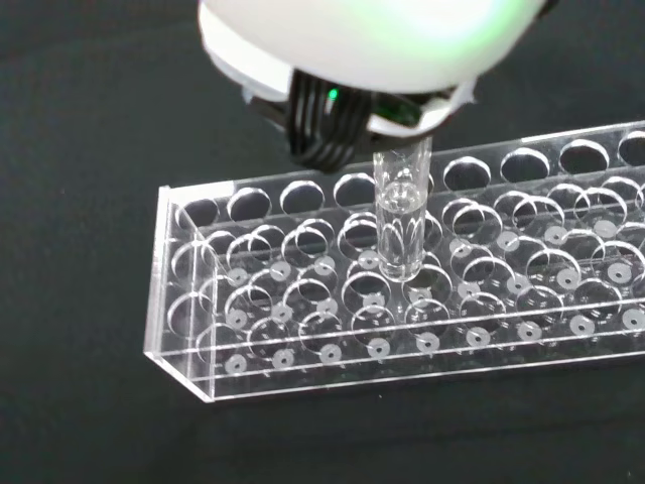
Query: How far are pixel (401, 341) and pixel (590, 381) from each other? In millimetres, please.
Result: 87
Query: Give me the range from the camera to pixel (78, 281). In millimetres, please.
Result: 350
Query: Estimate the camera's range to pixel (401, 341). In millimetres, please.
Result: 300
Query: how far between pixel (567, 167) and pixel (136, 228)
In millimetres, please.
Result: 246
Query: Tell me the depth offset from pixel (590, 381) to pixel (567, 167). In millimetres, please.
Result: 53
Query: Work out how far pixel (189, 61) is from the camera's viewpoint. In millimetres, please.
Result: 419
